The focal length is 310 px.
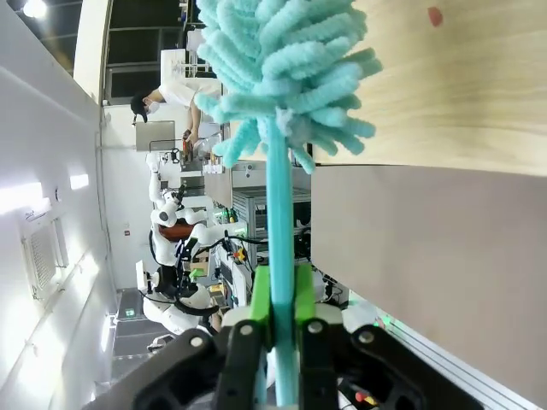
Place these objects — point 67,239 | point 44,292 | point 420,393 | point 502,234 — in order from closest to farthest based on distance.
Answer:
1. point 420,393
2. point 502,234
3. point 44,292
4. point 67,239

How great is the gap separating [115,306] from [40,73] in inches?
185.74

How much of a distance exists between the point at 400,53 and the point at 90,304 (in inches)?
193.35

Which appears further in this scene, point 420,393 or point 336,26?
point 336,26

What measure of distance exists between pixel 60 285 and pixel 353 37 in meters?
3.72

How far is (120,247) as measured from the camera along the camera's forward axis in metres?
5.75

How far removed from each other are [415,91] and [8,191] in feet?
8.76

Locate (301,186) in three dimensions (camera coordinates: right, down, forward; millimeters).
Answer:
(266, -234, 2910)

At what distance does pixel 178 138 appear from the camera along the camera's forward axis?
5649 mm

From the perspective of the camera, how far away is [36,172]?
2386mm

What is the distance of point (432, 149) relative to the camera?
205mm

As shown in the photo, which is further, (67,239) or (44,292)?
(67,239)

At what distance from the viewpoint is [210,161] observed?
8.164ft

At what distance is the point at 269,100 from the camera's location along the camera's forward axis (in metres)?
0.12

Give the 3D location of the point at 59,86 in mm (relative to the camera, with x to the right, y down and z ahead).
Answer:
(-2612, -1523, 2900)

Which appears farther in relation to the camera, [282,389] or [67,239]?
[67,239]

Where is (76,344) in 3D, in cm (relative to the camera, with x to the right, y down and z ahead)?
(-237.1, 160.8, 293.2)

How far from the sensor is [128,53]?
4.80m

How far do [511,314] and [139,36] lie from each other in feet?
20.73

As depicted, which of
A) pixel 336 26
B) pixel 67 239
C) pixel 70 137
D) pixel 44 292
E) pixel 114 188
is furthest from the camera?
pixel 114 188

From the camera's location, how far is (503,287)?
1.419 ft

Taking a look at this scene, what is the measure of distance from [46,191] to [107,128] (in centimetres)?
305.9

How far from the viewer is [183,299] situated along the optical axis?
30.83 inches
